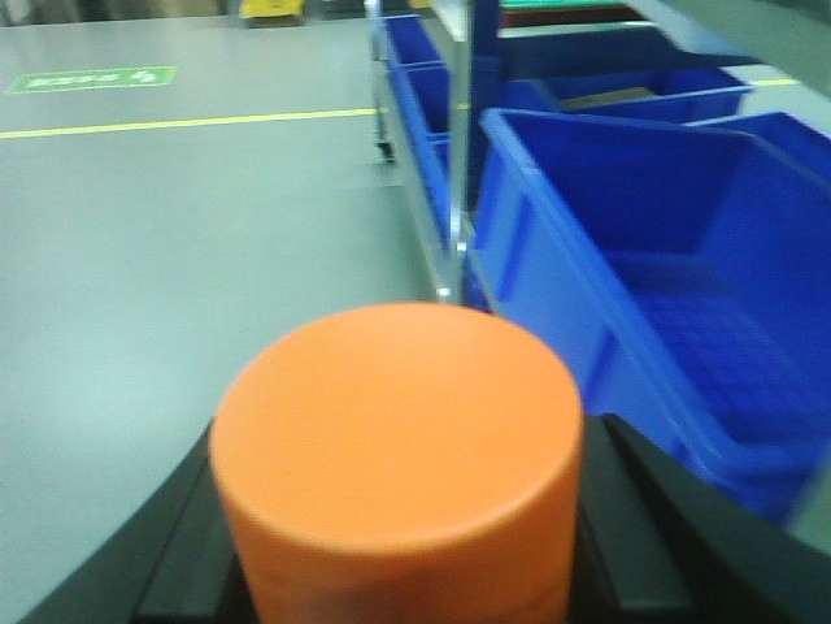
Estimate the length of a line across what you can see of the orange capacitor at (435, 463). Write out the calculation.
True span ≈ 4.3 cm
Edges: (212, 463), (581, 463)
Span in the image = 581 - 212 = 369 px
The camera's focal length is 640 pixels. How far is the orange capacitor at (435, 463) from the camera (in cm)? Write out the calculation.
Depth = focal length * true span / span in the image = 640 * 4.3 / 369 = 7.5 cm
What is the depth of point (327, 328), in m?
0.10
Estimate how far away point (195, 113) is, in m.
2.87
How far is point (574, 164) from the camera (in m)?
0.74
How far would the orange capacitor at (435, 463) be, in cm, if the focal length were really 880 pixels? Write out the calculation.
Depth = focal length * true span / span in the image = 880 * 4.3 / 369 = 10.3 cm
